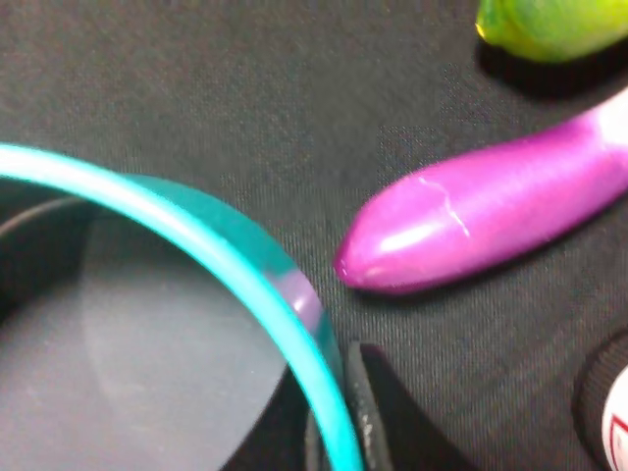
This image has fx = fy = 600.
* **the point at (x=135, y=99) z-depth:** 28.5 centimetres
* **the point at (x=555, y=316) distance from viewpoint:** 29.1 centimetres
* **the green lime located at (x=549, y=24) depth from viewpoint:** 23.7 centimetres
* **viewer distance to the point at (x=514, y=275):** 29.0 centimetres
